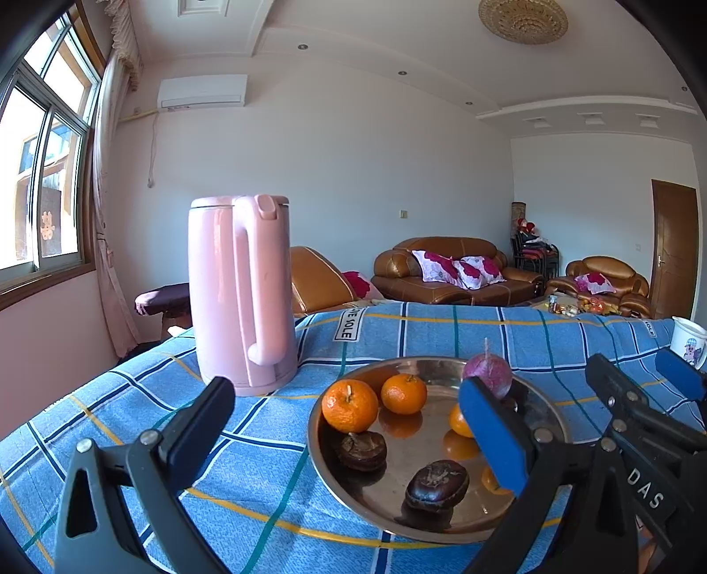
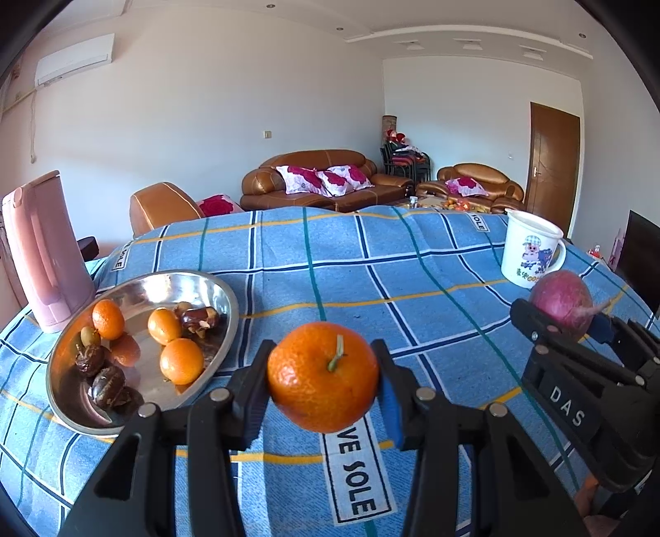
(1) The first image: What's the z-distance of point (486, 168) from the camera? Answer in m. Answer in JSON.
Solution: {"value_m": 3.319}
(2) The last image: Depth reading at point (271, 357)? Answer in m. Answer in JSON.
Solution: {"value_m": 0.094}
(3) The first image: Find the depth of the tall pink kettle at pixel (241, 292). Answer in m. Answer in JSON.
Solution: {"value_m": 0.256}
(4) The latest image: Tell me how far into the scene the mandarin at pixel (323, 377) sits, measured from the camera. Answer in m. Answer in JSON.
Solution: {"value_m": 0.084}
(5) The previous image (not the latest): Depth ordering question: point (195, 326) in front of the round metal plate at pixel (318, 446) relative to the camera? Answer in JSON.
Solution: {"value": false}
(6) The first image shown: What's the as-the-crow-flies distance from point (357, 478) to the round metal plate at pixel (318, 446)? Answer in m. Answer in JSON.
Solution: {"value_m": 0.047}
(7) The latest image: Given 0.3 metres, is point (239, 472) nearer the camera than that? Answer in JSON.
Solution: {"value": true}
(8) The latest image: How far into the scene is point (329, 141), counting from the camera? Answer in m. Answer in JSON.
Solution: {"value_m": 3.115}
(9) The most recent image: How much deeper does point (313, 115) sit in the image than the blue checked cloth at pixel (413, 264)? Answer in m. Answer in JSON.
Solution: {"value_m": 2.440}
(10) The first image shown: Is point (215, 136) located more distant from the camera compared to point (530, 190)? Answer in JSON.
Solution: {"value": false}
